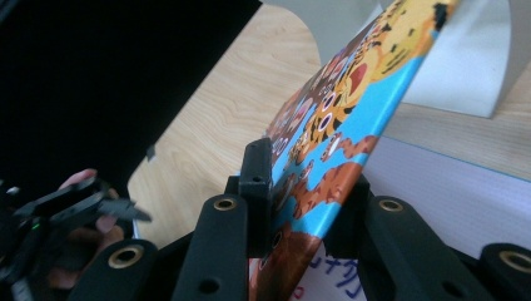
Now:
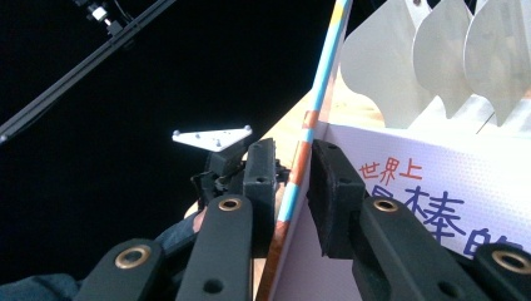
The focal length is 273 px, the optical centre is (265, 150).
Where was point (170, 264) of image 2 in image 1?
on the gripper
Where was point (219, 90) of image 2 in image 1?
[164, 37]
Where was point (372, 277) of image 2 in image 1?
on the gripper
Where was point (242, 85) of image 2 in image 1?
[190, 28]
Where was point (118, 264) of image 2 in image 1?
on the gripper
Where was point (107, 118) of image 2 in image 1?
[37, 86]
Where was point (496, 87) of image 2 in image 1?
out of view
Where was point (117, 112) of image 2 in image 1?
[47, 77]
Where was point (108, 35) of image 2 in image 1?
out of view
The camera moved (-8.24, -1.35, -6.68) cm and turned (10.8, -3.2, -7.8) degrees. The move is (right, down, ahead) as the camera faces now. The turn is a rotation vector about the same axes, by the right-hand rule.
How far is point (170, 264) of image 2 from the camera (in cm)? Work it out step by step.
Same point in image 1: it moves with the camera, so can't triangulate
Depth ≈ 6.4 cm
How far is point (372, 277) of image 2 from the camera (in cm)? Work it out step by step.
Same point in image 1: it moves with the camera, so can't triangulate
Depth ≈ 6.5 cm
